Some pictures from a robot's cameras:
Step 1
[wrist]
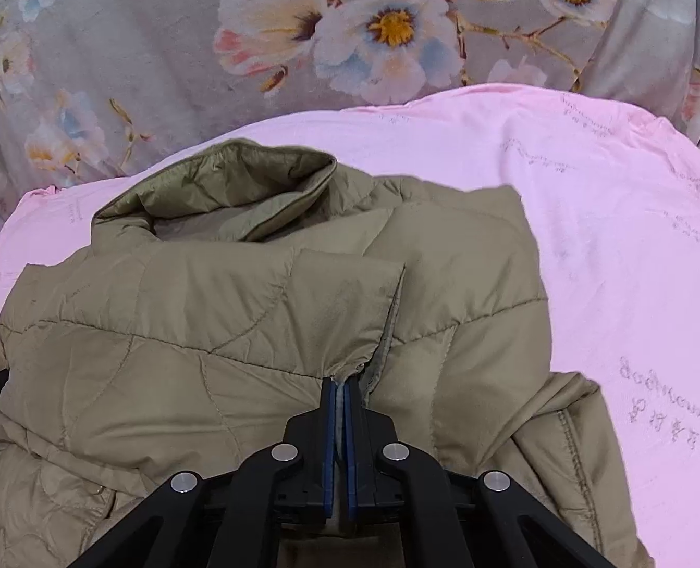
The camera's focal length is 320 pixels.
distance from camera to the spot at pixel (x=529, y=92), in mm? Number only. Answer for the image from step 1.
388
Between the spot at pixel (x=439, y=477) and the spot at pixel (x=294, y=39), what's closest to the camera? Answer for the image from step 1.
spot at pixel (x=439, y=477)
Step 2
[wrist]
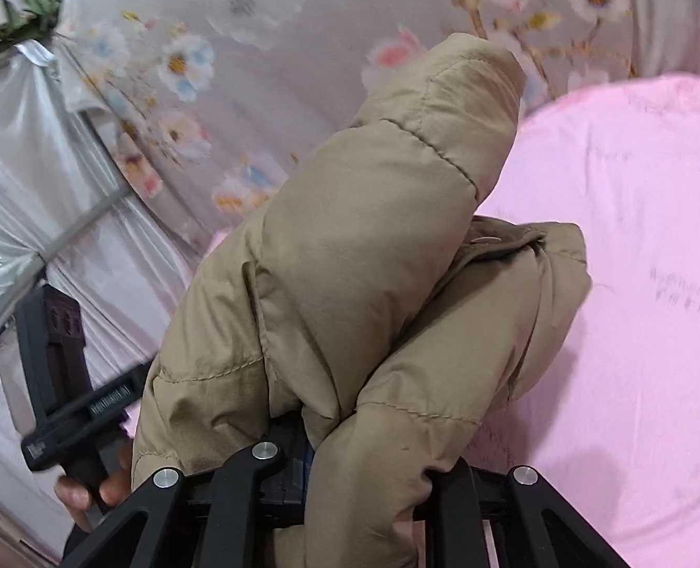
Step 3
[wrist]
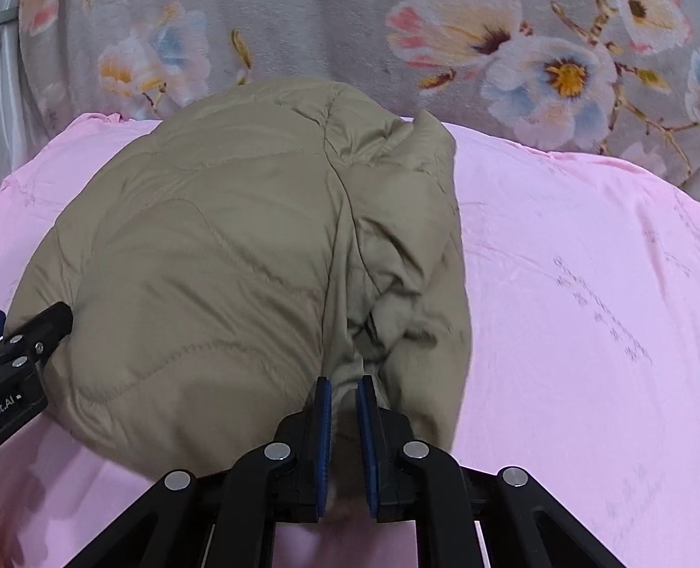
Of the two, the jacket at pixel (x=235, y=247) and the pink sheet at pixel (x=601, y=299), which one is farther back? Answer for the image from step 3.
pink sheet
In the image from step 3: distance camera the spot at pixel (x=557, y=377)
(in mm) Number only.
148
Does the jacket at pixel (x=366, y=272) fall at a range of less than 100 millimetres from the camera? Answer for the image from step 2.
Yep
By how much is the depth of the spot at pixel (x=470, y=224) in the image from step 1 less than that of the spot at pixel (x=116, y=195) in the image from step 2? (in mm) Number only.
532
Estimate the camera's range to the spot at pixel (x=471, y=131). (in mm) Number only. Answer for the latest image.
393
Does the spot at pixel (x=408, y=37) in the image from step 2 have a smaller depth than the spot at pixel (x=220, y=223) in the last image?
Nope
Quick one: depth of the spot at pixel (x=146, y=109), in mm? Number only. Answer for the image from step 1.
410
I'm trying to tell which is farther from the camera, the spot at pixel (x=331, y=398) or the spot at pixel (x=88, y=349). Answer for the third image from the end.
spot at pixel (x=88, y=349)
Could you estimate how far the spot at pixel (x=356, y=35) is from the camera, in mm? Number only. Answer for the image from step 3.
337
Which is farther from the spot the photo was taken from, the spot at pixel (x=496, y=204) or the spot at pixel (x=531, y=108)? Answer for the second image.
spot at pixel (x=531, y=108)
